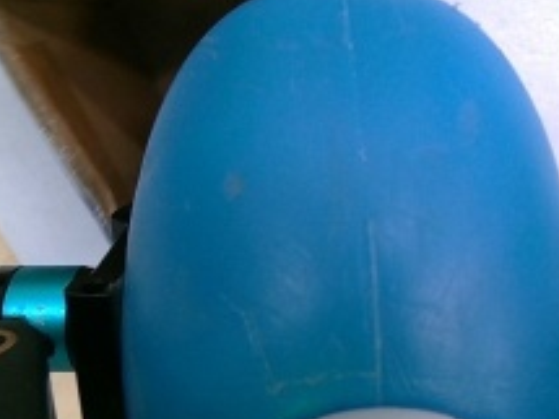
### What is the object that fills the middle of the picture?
A smooth, rounded plastic object

### The point at (386, 42) or the point at (24, 149), which one's closer?
point at (386, 42)

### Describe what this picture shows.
A close-up of a large, scuffed blue rounded object, with black and shiny teal parts at the lower left and a brown surface behind it at the upper left.

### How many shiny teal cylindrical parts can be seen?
One

### At what distance from the camera does the point at (341, 3) appear, in cm? Just the number.
8.5

### Where along the depth axis is the point at (349, 253), counting from the camera, in cm? Just the number.
6.9

### How far is the point at (341, 3) away from the point at (349, 253), in cm? Just the number.
4.0

